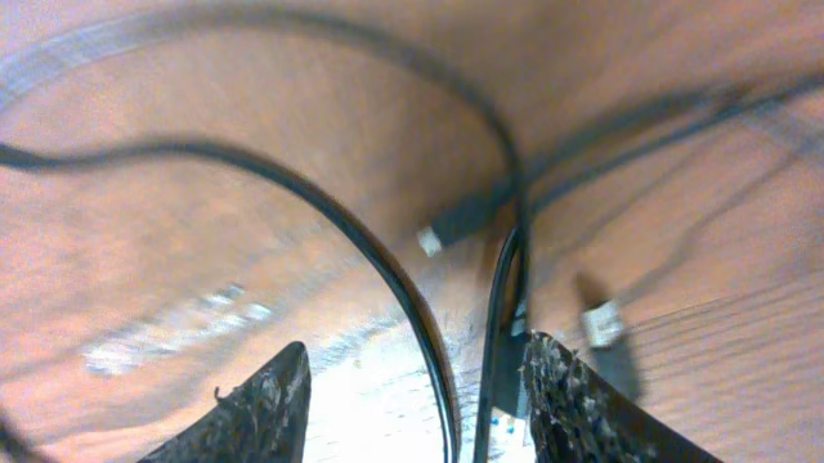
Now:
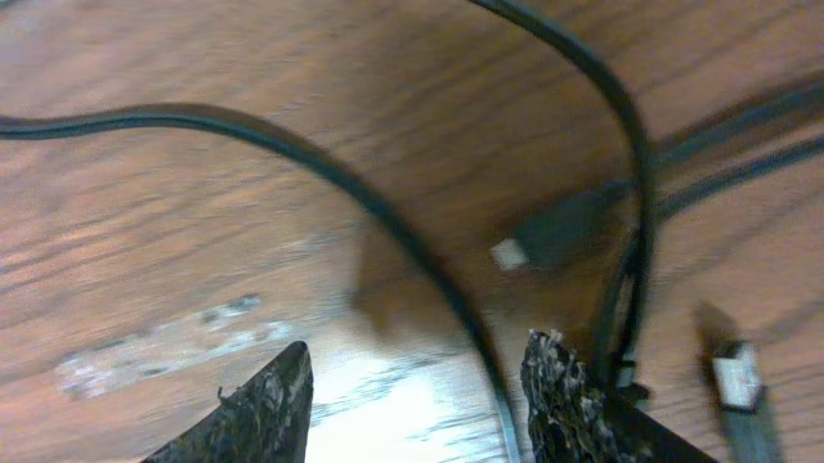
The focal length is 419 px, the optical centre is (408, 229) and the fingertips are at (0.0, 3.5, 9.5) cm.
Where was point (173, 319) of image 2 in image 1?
[174, 307]
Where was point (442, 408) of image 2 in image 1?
[388, 368]
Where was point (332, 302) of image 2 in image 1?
[300, 288]
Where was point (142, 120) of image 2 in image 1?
[151, 150]
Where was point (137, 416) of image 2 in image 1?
[147, 388]
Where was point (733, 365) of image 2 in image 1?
[594, 316]
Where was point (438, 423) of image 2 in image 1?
[385, 381]
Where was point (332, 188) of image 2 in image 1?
[300, 200]
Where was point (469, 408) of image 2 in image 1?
[409, 367]
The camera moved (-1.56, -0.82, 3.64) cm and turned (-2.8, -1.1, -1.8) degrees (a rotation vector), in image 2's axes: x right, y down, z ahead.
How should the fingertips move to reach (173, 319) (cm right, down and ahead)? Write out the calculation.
Same point in image 1: (174, 307)
Lens distortion: small
With the camera's turn undone = (174, 307) rotated by (2.8, 1.1, 1.8) degrees = (184, 278)
Shift in y = 278 − 319 = -41 px
Pixels from centre = 278 − 229 = 49 px
Depth = (focal length × move down − pixels from centre × move ahead) / shift = (419 × (-0.82) − 49 × 3.64) / (-41) = (-343.58 − 178.36) / (-41) = -521.94 / (-41) = 12.7 cm
Right of the camera = (x − centre x) × depth / focal length = (173 − 408) × 12.7 / 419 = -7.1 cm
Down from the camera = (y − centre y) × depth / focal length = (319 − 229) × 12.7 / 419 = 2.7 cm
Offset = (right, down, depth) − fingertips = (-7.1, 2.7, 12.7) − (0.0, 3.5, 9.5) = (-7.1, -0.8, 3.2) cm
Between the fingers? no
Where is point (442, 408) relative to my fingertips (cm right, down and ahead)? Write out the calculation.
Same point in image 1: (388, 368)
Lens distortion: small
With the camera's turn undone = (388, 368) rotated by (2.8, 1.1, 1.8) degrees = (392, 345)
Shift in y = 345 − 408 = -63 px
Pixels from centre = 345 − 229 = 116 px
Depth = (focal length × move down − pixels from centre × move ahead) / shift = (419 × (-0.82) − 116 × 3.64) / (-63) = (-343.58 − 422.24) / (-63) = -765.82 / (-63) = 12.2 cm
Right of the camera = (x − centre x) × depth / focal length = (442 − 408) × 12.2 / 419 = 1.0 cm
Down from the camera = (y − centre y) × depth / focal length = (408 − 229) × 12.2 / 419 = 5.2 cm
Offset = (right, down, depth) − fingertips = (1.0, 5.2, 12.2) − (0.0, 3.5, 9.5) = (1.0, 1.7, 2.7) cm
Between the fingers? no
